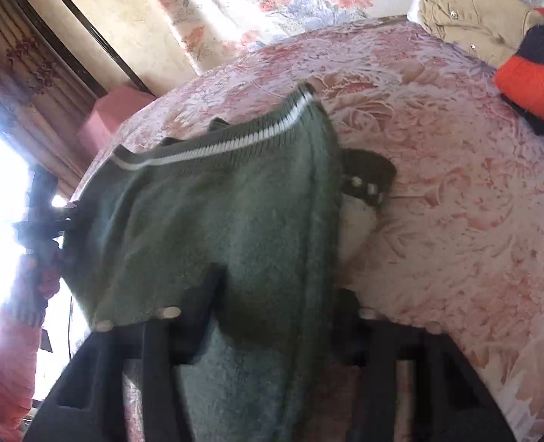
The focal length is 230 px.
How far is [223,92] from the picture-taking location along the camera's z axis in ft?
1.06

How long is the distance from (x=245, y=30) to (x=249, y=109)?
494 millimetres

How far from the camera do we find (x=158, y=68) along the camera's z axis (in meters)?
0.75

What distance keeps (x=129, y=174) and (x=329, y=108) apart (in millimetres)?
245

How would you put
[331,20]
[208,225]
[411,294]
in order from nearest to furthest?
[411,294]
[208,225]
[331,20]

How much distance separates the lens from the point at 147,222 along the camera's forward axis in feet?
0.62

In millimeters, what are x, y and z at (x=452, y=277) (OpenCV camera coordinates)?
(91, 29, 90)

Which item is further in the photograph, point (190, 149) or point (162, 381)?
point (190, 149)

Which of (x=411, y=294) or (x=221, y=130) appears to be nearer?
(x=411, y=294)

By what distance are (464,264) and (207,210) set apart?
164mm

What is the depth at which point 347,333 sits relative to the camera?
0.228 ft

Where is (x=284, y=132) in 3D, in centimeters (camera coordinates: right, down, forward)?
(0.9, -6.2, 15.6)

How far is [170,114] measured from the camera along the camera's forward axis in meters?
0.40

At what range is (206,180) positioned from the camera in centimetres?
18.1

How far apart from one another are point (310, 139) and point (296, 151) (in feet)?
0.04

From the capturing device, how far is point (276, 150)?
15.4 centimetres

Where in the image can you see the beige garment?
(472, 23)

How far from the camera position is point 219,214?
0.503 feet
